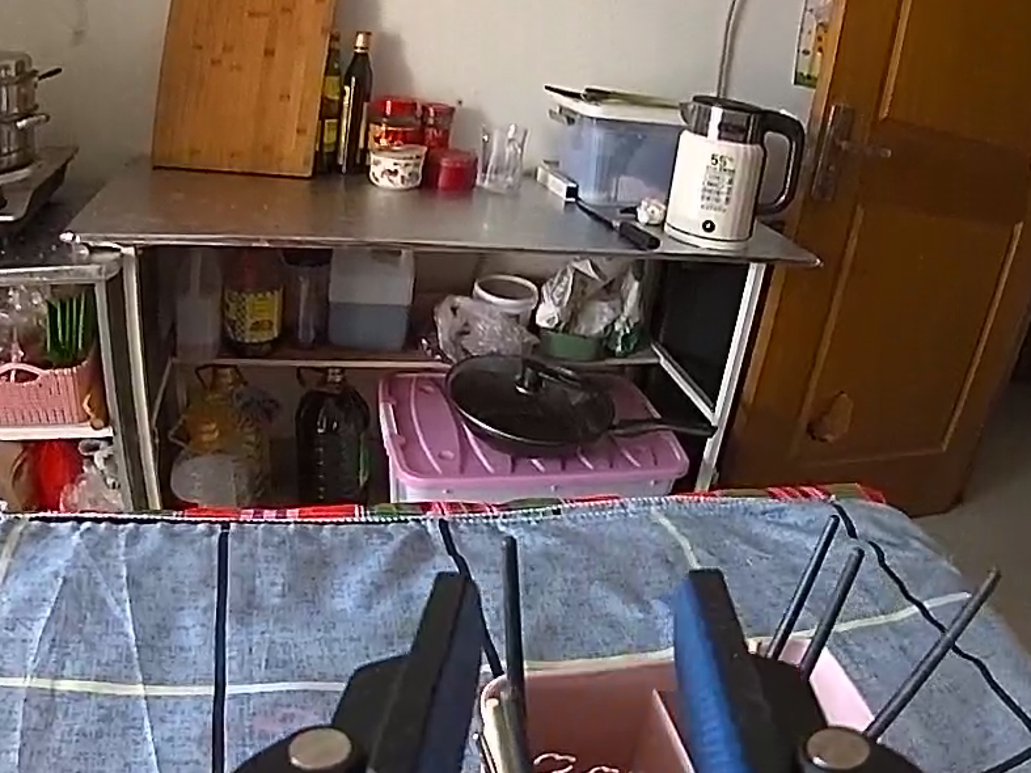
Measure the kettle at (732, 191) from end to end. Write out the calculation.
Real size ≈ 23.5 cm
Edges: (725, 245), (746, 103)
Apparent size = √((746 − 725)² + (245 − 103)²) = 144 px
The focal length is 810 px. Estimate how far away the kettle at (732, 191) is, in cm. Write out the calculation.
Distance from the camera = focal length × real size / apparent size = 810 × 23.5 / 144 = 132.2 cm
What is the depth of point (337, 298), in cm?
146.0
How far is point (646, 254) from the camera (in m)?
1.23
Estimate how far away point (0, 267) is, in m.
0.90
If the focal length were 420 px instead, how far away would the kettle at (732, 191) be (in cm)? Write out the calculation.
Distance from the camera = focal length × real size / apparent size = 420 × 23.5 / 144 = 68.5 cm
